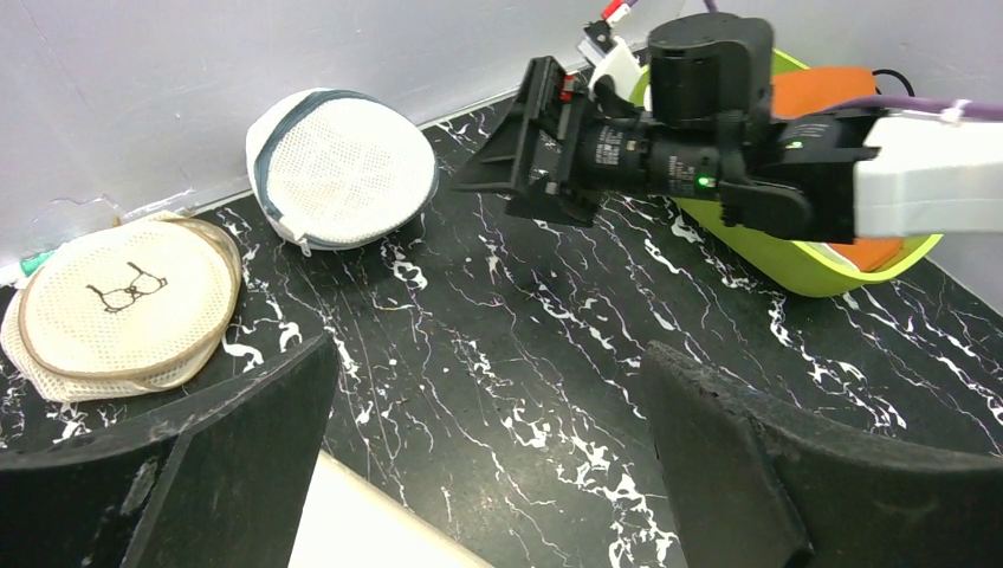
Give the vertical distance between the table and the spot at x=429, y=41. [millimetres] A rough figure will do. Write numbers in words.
Ninety-one millimetres
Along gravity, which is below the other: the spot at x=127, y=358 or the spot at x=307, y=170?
The spot at x=127, y=358
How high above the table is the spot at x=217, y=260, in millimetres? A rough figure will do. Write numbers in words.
Nineteen millimetres
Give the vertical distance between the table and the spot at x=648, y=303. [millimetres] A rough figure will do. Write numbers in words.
Zero millimetres
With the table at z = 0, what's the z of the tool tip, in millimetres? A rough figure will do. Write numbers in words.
Three hundred one millimetres
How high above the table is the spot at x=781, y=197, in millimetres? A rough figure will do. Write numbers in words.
Two hundred thirty millimetres
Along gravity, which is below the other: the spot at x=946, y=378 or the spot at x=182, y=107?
The spot at x=946, y=378
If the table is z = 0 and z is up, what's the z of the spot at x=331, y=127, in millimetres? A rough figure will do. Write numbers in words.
Ninety-six millimetres
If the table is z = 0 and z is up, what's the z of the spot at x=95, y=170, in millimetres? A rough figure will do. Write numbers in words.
Sixty-three millimetres
